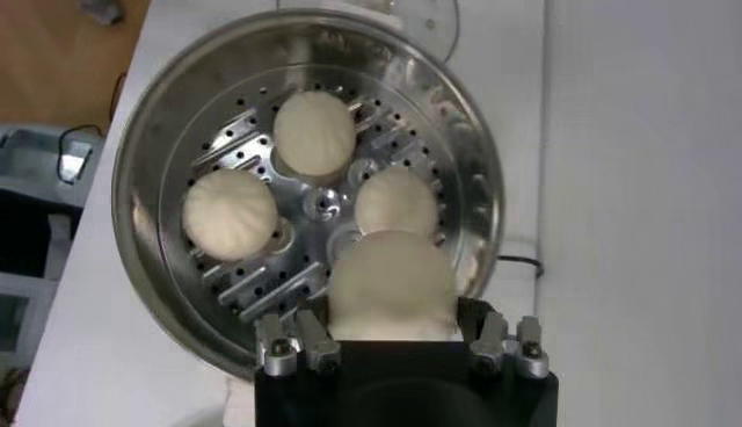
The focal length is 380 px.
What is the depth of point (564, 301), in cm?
49.1
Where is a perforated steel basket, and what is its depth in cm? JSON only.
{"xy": [199, 129], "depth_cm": 35.1}
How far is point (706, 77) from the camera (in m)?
0.358
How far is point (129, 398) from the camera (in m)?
0.425
